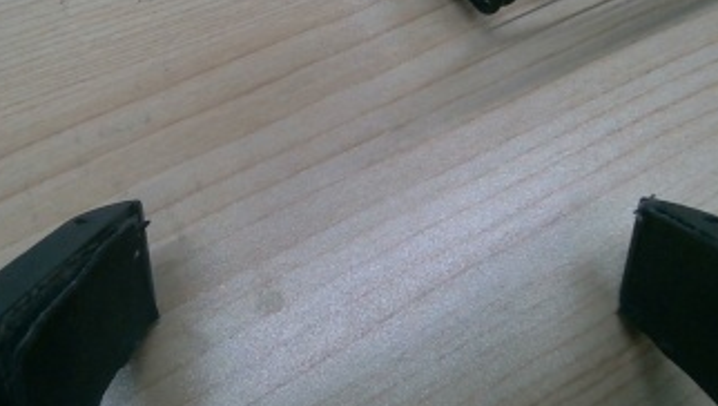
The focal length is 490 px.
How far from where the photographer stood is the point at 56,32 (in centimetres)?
12.6

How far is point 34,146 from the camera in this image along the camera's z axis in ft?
0.367

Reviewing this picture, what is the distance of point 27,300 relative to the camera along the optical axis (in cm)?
5.5

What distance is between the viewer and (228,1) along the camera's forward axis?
0.436ft

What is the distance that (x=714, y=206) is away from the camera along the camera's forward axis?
11.1 cm

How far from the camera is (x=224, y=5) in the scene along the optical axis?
0.434 feet

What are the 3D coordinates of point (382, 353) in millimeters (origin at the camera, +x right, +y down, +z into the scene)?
(4, 29, 96)

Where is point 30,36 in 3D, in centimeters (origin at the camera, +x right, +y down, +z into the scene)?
(-9.0, -4.5, 12.5)

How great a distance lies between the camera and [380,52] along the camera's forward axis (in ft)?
0.416

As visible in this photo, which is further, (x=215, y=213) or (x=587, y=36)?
(x=587, y=36)

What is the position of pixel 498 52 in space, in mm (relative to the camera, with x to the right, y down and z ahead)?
(37, -40, 128)

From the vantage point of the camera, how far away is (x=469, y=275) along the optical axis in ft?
0.337

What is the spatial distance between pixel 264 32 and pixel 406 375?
93mm

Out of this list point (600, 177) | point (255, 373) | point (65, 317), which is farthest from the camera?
point (600, 177)

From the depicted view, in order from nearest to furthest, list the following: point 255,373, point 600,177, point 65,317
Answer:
point 65,317 → point 255,373 → point 600,177

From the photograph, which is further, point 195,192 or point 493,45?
point 493,45

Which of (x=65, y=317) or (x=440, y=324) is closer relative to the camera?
(x=65, y=317)

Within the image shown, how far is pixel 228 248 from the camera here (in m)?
0.103

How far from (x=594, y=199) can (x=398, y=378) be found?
0.059 m

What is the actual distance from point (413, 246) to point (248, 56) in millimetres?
66

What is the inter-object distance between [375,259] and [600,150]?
6.0cm

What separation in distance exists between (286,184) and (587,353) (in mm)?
71

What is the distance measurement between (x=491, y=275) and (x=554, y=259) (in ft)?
0.046
